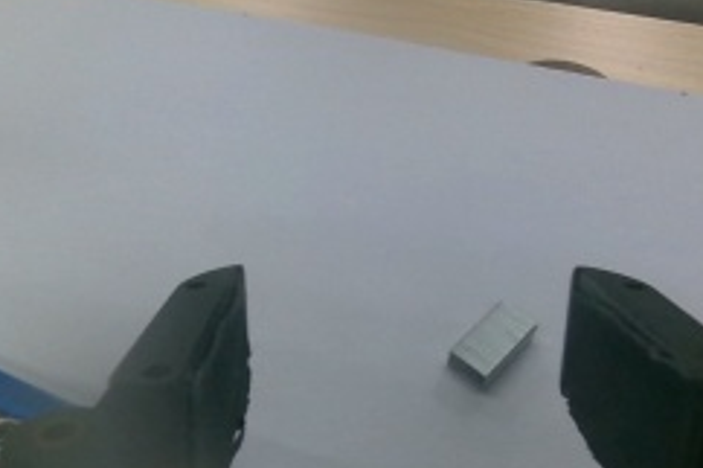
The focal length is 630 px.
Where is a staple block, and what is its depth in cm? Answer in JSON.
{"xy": [492, 341], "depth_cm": 17.2}
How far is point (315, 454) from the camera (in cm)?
15.9
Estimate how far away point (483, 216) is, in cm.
21.3
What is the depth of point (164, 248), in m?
0.204
